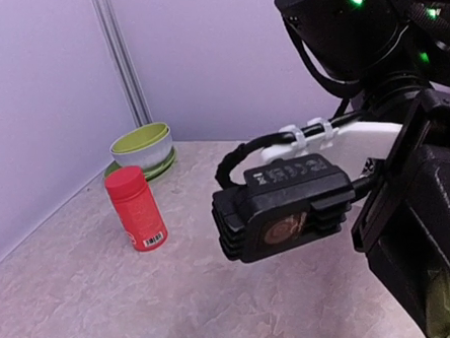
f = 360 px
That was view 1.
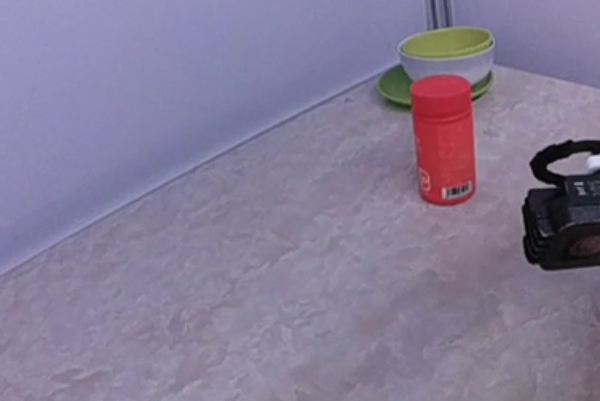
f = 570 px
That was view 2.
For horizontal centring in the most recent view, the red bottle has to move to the left.
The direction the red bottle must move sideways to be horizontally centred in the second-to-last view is right.
